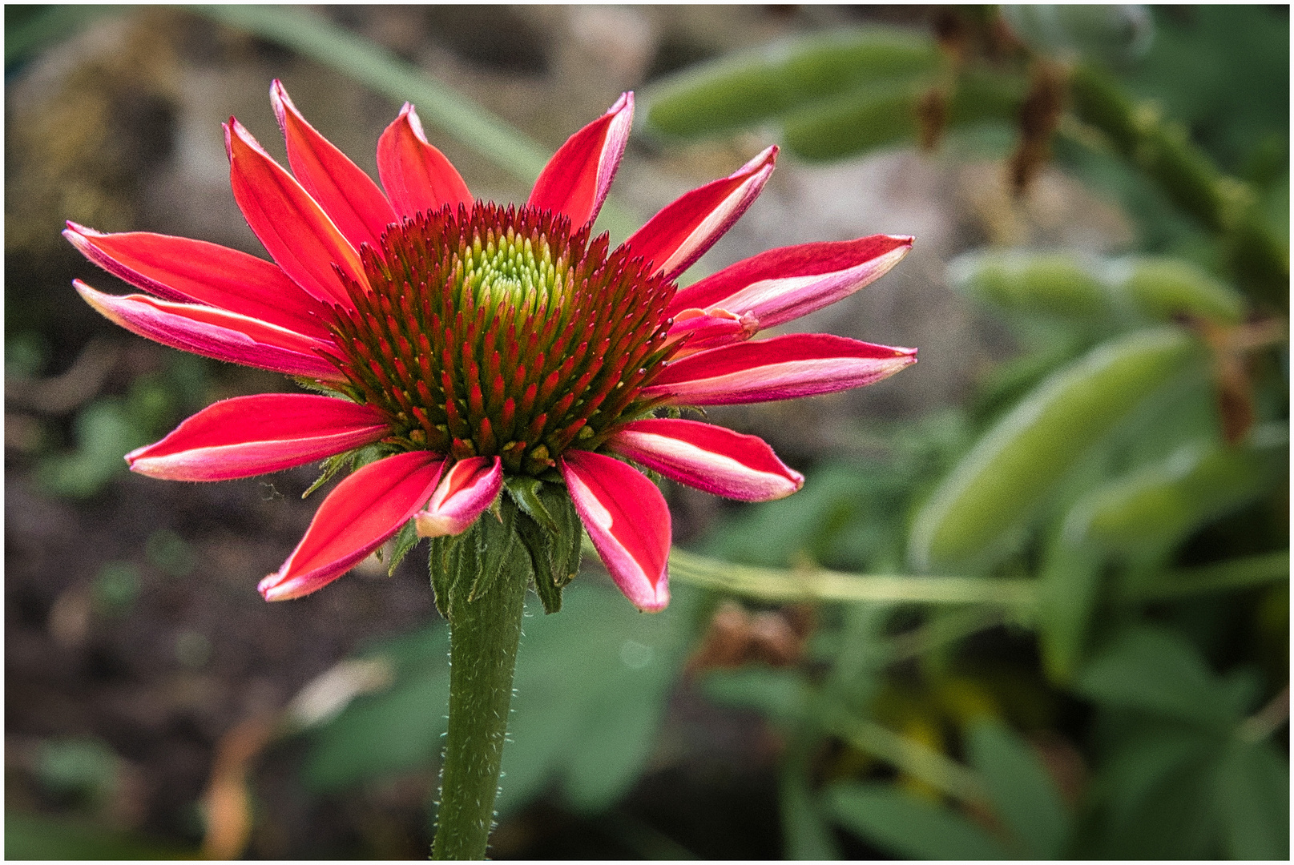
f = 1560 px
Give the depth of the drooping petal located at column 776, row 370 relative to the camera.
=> 13.5 cm
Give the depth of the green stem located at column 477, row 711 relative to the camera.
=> 13.8 cm
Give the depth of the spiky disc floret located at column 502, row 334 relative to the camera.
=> 14.2 cm
